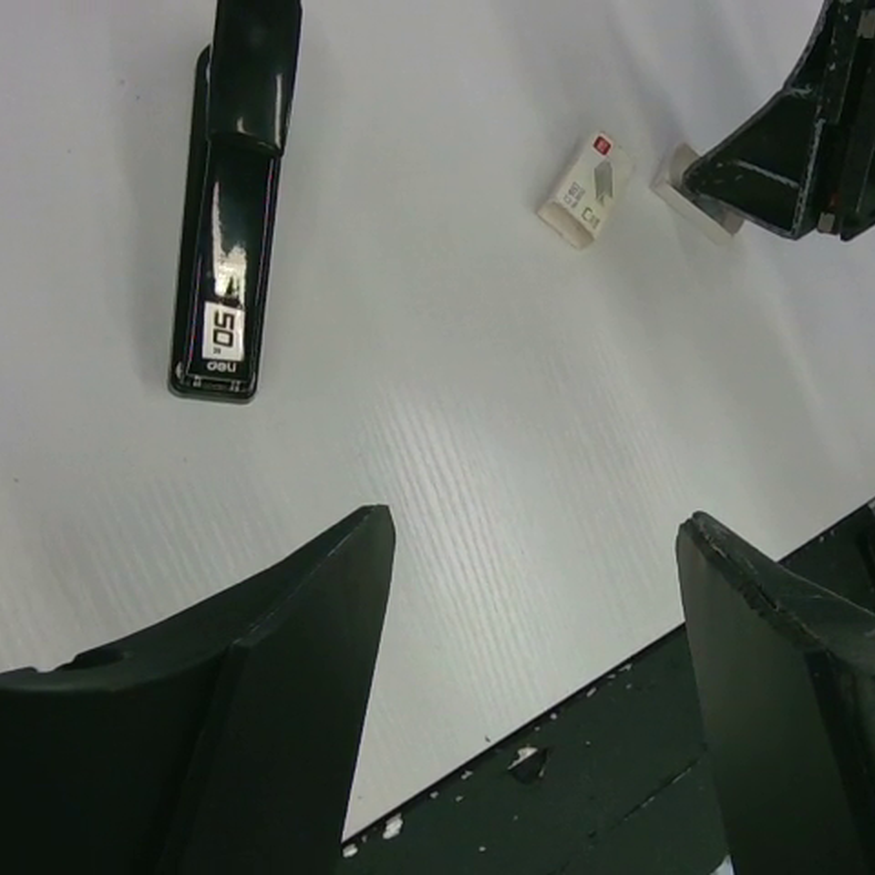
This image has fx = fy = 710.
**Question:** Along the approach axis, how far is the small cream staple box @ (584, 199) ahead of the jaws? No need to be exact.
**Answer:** Approx. 9 in

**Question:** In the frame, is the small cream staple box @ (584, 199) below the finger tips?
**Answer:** No

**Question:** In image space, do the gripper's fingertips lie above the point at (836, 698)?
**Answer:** Yes

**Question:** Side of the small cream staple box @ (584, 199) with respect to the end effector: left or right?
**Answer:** Right

